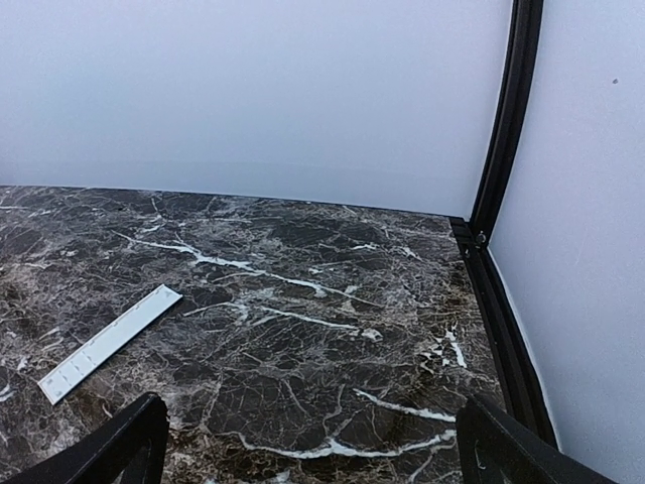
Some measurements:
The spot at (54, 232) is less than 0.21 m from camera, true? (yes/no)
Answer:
No.
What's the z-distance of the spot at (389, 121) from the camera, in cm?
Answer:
41.9
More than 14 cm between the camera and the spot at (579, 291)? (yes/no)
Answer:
Yes.
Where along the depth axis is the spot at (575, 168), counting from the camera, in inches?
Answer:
10.0
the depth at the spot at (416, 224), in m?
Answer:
0.417
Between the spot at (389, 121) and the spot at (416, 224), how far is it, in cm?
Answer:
13.6
